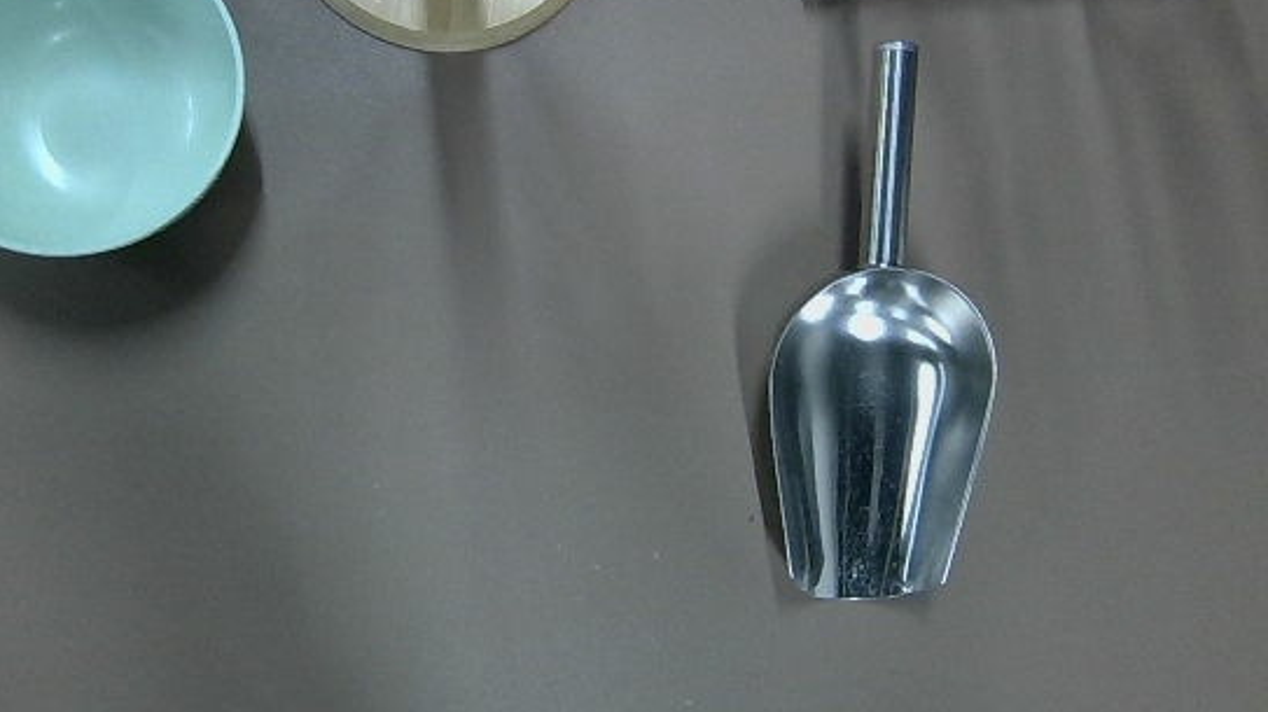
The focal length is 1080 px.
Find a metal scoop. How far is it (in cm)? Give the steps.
Pixel: (886, 365)
Endpoints: (883, 45), (883, 596)
Size in pixels = 596 - 45 = 551 px
Physical size ≈ 23.3 cm
Depth = focal length * physical size / size in pixels = 1080 * 23.3 / 551 = 45.7 cm
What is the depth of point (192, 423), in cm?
45.7
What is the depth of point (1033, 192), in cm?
50.4
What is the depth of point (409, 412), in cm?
46.6
